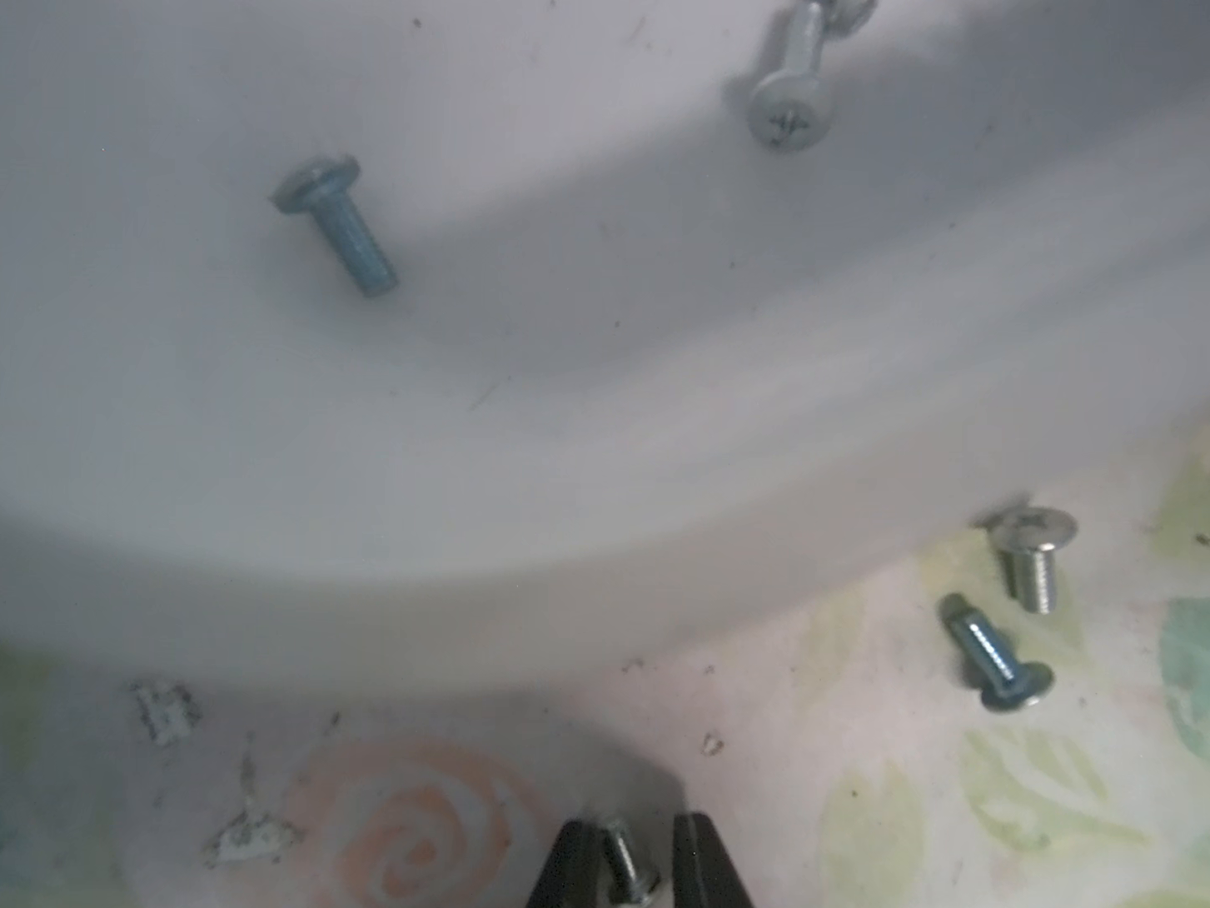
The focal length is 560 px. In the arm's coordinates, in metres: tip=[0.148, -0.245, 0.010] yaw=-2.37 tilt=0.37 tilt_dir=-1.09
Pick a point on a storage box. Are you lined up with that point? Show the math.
Storage box: pixel (461, 456)
Where the gripper would land: (638, 819)
Error right in the picture ≈ -0.027 m
Error up in the picture ≈ 0.058 m
Picture right, in the arm's axes = (cos(yaw), sin(yaw)) = (cos(-2.37), sin(-2.37)) = (-0.717, -0.697)
Picture up, in the arm's axes = (-sin(yaw), cos(yaw)) = (0.697, -0.717)
Move = error right * picture right + error up * picture up = -0.027 * (-0.717, -0.697) + 0.058 * (0.697, -0.717) = (0.060, -0.023) m
New position = tip + move = (0.148, -0.245) + (0.060, -0.023) = (0.208, -0.268) m
Length of the move = sqrt(0.060^2 + (-0.023)^2) = 0.064 m
Lined up (within 0.02 m)? 0.064 >= 0.02, so no
